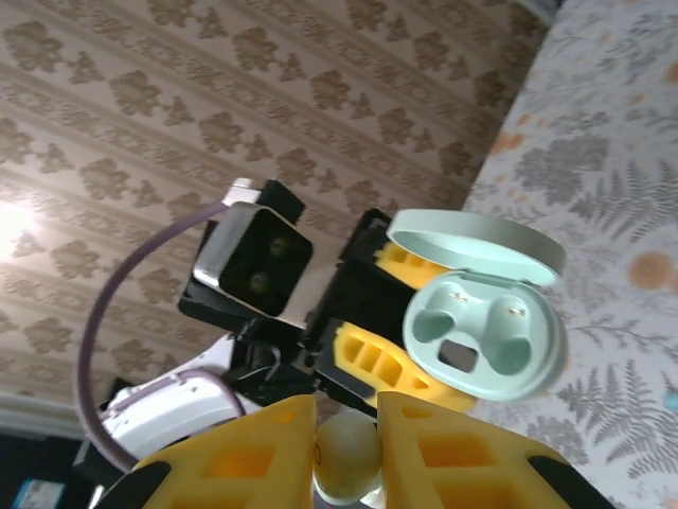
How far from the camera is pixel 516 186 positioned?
638mm

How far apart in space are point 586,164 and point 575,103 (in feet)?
0.375

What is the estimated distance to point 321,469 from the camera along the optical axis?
0.274 feet

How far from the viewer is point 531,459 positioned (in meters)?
0.062

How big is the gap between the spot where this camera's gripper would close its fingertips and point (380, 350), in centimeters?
8.2

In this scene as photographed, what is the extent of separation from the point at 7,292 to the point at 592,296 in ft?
2.754

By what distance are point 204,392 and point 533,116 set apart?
623 millimetres

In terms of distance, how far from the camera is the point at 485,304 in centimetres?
14.1

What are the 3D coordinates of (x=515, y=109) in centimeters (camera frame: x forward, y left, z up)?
(70.6, -29.8, 24.8)

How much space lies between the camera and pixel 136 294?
70.9cm

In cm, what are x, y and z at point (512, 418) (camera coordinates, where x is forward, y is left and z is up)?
(49.9, -20.7, -19.9)

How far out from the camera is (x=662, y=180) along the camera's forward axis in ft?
1.429

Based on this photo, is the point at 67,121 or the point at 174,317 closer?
the point at 67,121

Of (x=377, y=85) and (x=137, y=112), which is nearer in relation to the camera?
(x=137, y=112)

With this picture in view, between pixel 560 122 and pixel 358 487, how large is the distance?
652 millimetres

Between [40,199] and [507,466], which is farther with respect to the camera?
[40,199]

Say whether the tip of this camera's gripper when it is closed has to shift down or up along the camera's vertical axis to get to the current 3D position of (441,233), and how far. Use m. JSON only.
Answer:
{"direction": "up", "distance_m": 0.042}

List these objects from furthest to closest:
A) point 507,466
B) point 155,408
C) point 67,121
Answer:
point 67,121
point 155,408
point 507,466

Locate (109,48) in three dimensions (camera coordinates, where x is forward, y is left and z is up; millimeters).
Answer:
(601, 341, 302)

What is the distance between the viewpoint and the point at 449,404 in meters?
0.147

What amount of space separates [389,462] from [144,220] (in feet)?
2.299

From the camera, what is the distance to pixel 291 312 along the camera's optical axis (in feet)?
0.725

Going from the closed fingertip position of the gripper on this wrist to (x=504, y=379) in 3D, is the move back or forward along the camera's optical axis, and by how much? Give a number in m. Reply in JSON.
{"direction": "forward", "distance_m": 0.032}

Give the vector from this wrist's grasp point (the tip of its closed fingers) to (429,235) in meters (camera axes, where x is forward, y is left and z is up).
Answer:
(0.043, -0.028, 0.042)

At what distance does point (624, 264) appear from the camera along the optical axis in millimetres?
440

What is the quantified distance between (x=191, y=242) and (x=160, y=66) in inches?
11.01

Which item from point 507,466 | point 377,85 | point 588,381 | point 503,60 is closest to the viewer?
point 507,466
